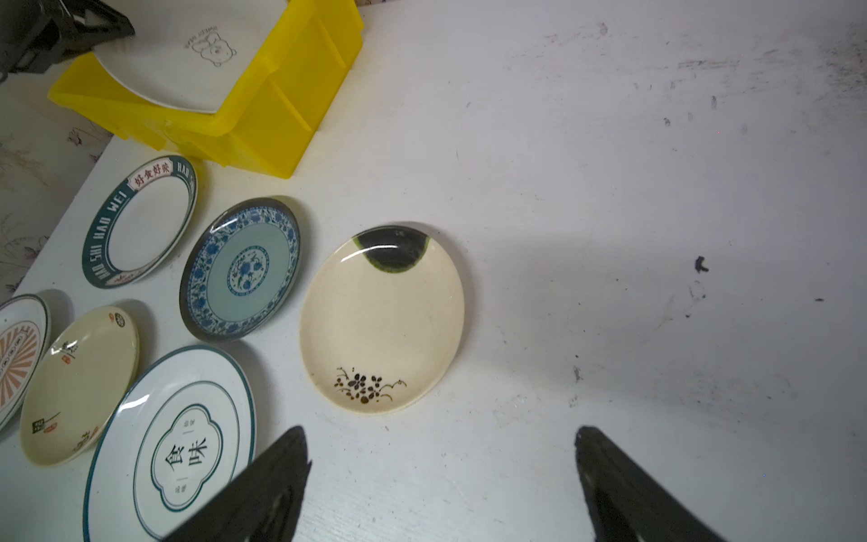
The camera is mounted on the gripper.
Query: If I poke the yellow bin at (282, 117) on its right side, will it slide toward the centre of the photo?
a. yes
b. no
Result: b
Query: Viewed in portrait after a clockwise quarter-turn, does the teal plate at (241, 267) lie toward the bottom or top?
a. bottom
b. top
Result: b
